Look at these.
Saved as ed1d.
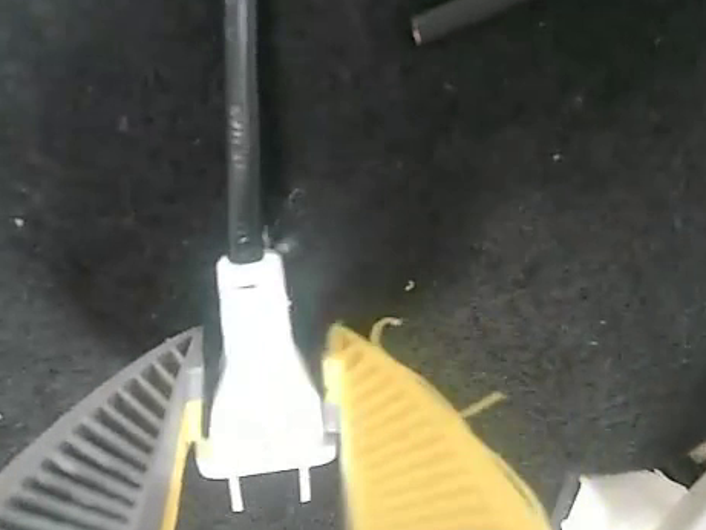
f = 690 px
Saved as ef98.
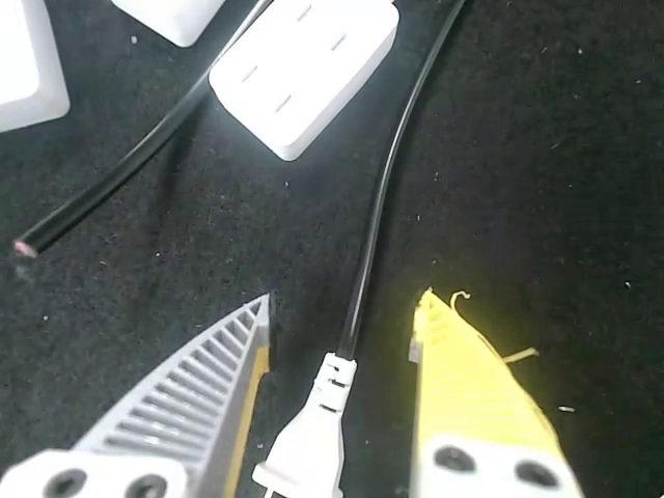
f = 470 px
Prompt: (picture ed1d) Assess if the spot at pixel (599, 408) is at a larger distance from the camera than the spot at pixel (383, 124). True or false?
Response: true

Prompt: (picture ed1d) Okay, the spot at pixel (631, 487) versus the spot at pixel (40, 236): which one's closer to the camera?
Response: the spot at pixel (40, 236)

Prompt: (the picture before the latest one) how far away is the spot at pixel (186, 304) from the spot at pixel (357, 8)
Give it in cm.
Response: 5.2 cm

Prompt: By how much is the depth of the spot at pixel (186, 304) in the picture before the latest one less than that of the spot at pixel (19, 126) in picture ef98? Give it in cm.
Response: 2.8 cm

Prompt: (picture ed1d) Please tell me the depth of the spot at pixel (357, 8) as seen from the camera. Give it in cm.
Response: 9.5 cm

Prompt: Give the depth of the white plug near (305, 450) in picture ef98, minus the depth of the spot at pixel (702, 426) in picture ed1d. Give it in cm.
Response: -3.7 cm

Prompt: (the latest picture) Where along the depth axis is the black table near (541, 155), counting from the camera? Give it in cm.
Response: 14.4 cm

